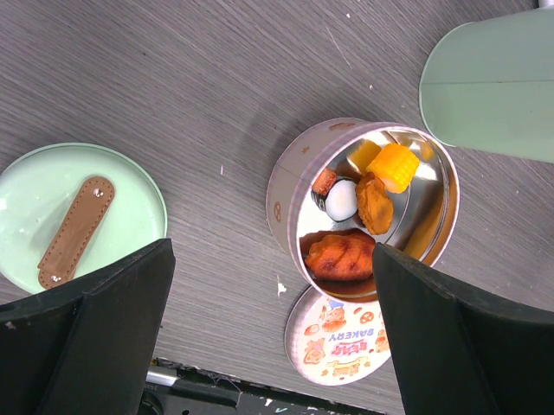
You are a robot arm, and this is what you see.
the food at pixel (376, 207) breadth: 3 cm.
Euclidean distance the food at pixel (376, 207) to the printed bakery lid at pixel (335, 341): 14 cm.
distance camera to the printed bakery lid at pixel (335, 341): 33 cm.
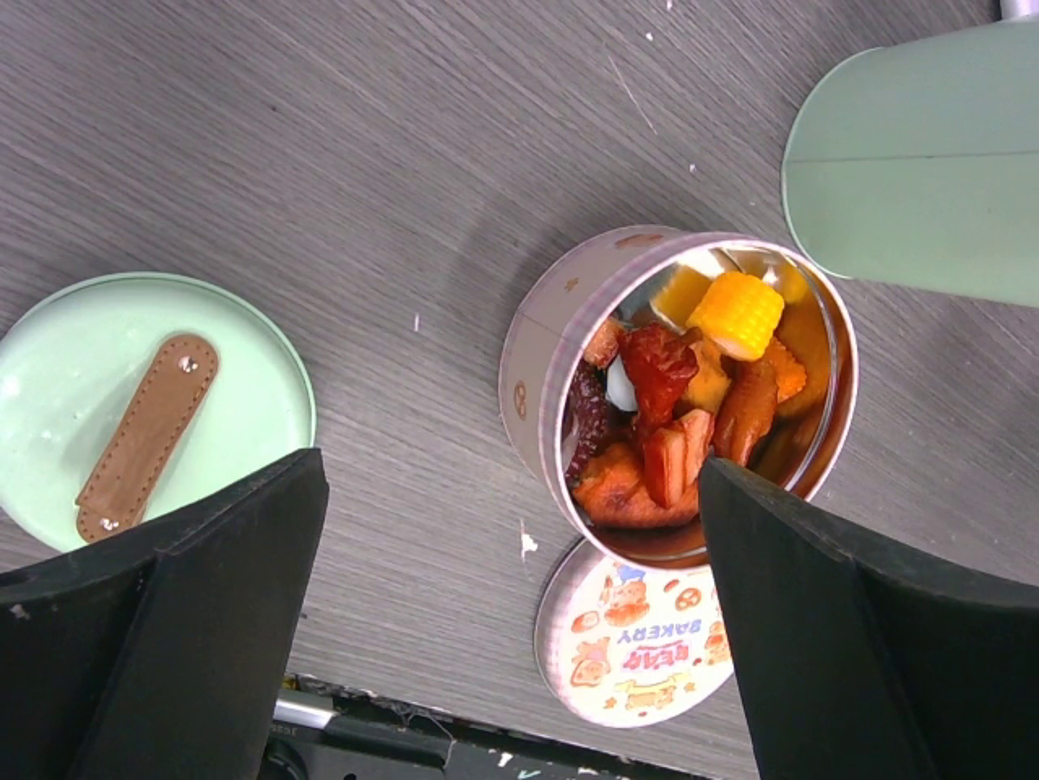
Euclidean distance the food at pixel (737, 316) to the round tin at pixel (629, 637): 17 cm.
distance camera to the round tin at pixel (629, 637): 33 cm.
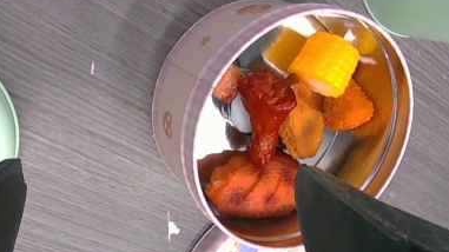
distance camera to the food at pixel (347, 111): 28 cm.
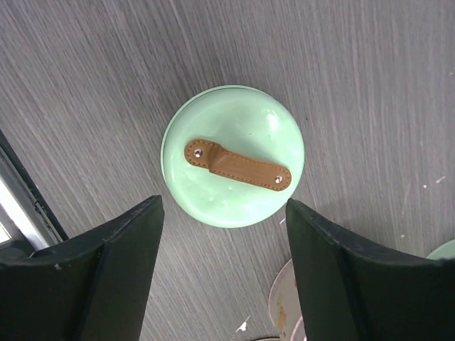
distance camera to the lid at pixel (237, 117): 19 cm.
